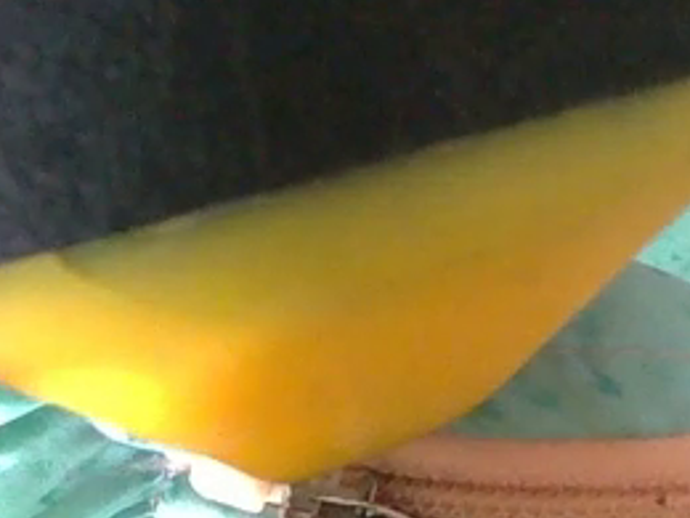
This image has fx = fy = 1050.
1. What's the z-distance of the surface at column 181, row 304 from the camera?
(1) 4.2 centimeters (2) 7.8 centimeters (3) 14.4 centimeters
1
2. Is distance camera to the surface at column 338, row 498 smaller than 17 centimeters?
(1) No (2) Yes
2
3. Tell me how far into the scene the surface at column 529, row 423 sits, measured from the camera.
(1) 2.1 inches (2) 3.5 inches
2
